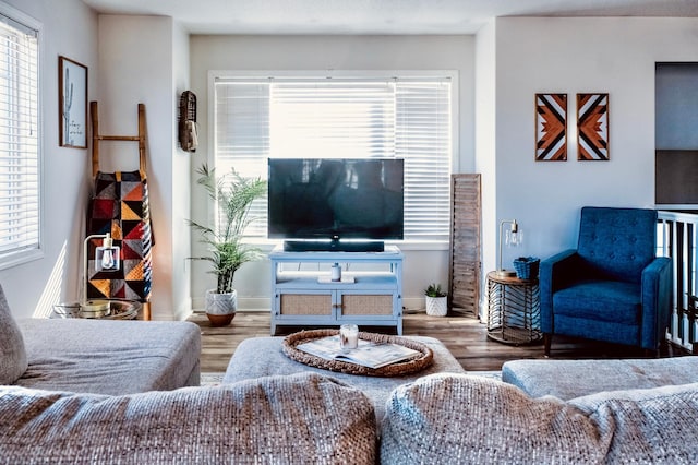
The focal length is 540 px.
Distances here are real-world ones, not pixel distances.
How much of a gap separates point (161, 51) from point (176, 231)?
148cm

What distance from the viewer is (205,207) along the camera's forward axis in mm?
5047

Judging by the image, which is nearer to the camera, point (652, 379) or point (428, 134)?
point (652, 379)

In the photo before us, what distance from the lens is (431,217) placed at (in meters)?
5.12

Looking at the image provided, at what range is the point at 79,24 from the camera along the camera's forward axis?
405 centimetres

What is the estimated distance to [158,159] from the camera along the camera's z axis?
444 cm

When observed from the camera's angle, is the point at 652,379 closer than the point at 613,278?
Yes

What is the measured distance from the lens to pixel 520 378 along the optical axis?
1.92m

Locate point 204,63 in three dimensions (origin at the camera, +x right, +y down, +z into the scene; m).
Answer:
(-1.33, -1.56, 4.98)

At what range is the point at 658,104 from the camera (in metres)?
4.82

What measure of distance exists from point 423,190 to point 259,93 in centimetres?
179

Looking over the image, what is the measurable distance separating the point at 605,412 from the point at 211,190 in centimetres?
461

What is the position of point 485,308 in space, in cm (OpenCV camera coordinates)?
(117, 65, 462)

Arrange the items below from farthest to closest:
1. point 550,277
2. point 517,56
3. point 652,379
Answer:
point 517,56
point 550,277
point 652,379

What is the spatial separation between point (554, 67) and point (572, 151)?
2.31 feet

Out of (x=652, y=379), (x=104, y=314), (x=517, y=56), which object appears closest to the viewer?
(x=652, y=379)

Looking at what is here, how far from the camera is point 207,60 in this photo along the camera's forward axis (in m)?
4.98

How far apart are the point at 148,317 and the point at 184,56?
2310mm

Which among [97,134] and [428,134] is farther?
[428,134]

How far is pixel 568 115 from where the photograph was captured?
14.6ft

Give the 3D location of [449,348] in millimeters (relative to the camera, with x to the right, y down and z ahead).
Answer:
(736, 847, 3938)

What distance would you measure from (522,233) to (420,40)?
2019mm

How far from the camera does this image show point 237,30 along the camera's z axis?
4.80 meters
